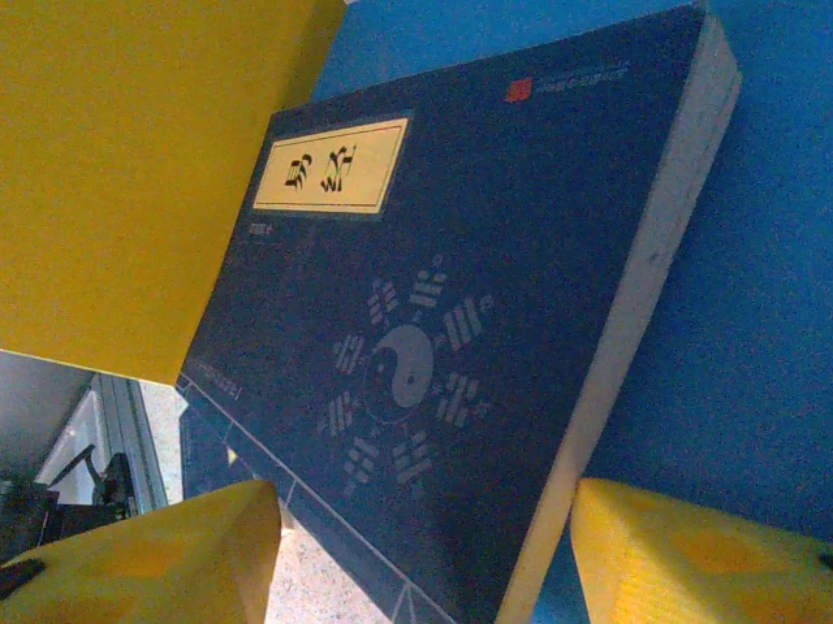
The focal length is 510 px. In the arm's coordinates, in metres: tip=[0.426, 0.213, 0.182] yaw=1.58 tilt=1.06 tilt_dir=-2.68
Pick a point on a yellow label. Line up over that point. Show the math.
Yellow label: pixel (336, 169)
Where the gripper would land: (436, 507)
Error right in the image ~ -0.040 m
Error up in the image ~ 0.104 m
Image right, in the arm's axes = (cos(yaw), sin(yaw)) = (cos(1.58), sin(1.58)) = (-0.009, 1.000)
Image up, in the arm's axes = (-sin(yaw), cos(yaw)) = (-1.000, -0.009)
Move = error right * image right + error up * image up = -0.040 * (-0.009, 1.000) + 0.104 * (-1.000, -0.009) = (-0.104, -0.041) m
Goal = tip + move = (0.426, 0.213) + (-0.104, -0.041) = (0.322, 0.172) m
Length of the move = sqrt((-0.104)**2 + (-0.041)**2) = 0.112 m
Lined up to begin with (within 0.02 m)? 0.112 >= 0.02, so no
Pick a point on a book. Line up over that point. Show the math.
Book: pixel (456, 239)
Where the gripper would land: (436, 507)
Error right in the image ~ 0.009 m
Error up in the image ~ 0.054 m
Image right, in the arm's axes = (cos(yaw), sin(yaw)) = (cos(1.58), sin(1.58)) = (-0.009, 1.000)
Image up, in the arm's axes = (-sin(yaw), cos(yaw)) = (-1.000, -0.009)
Move = error right * image right + error up * image up = 0.009 * (-0.009, 1.000) + 0.054 * (-1.000, -0.009) = (-0.054, 0.009) m
Goal = tip + move = (0.426, 0.213) + (-0.054, 0.009) = (0.372, 0.222) m
Length of the move = sqrt((-0.054)**2 + 0.009**2) = 0.055 m
Lined up to begin with (within 0.02 m)? 0.055 >= 0.02, so no
